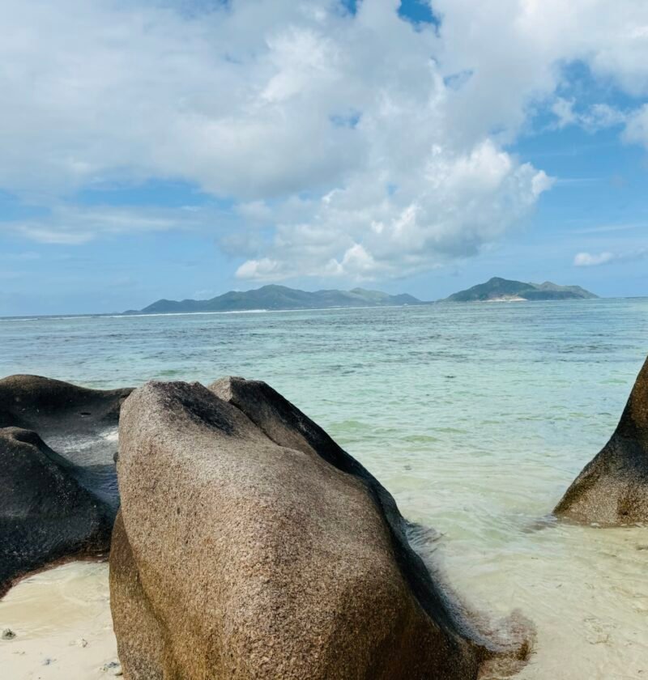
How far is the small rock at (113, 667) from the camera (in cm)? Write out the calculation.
Endpoints: (101, 670), (122, 670)
True size ≈ 12.1 cm
Size in pixels = 122 − 101 = 21 px
Focal length ≈ 660 px
Depth = focal length × true size ÷ size in pixels = 660 × 12.1 ÷ 21 = 380.3 cm
